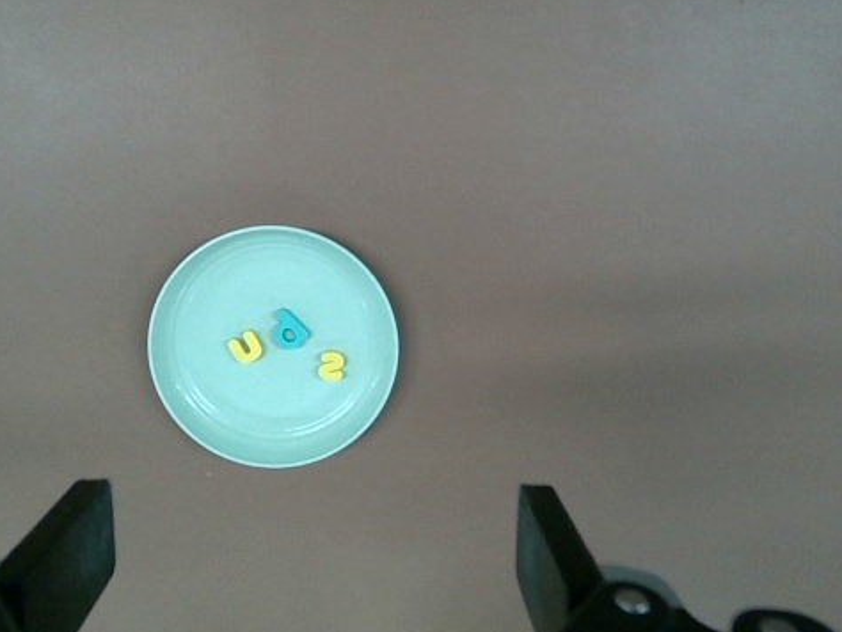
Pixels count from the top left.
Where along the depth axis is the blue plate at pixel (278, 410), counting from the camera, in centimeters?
about 57.3 centimeters
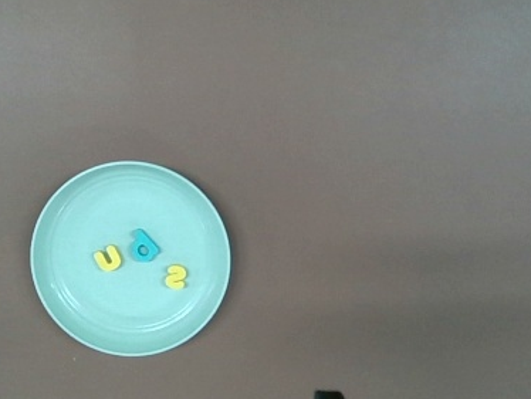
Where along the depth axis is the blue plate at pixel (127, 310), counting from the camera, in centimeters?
about 57.3 centimeters
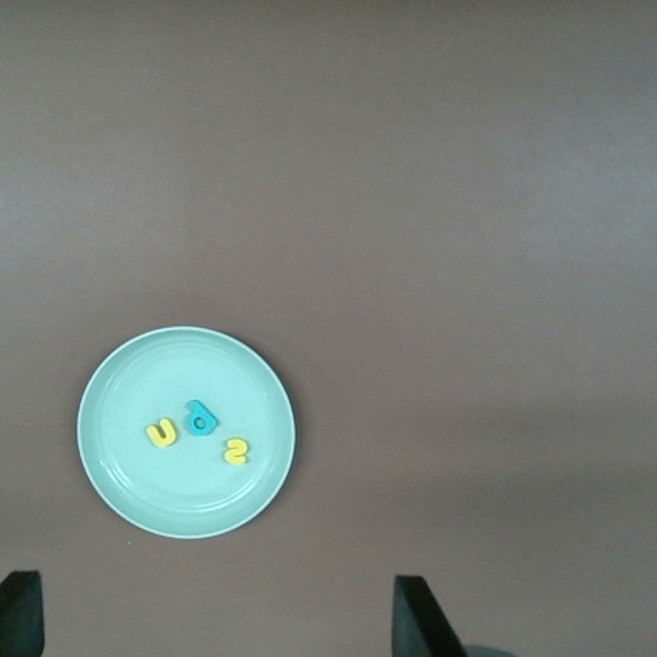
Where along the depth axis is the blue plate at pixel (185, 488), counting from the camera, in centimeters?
about 57.1 centimeters
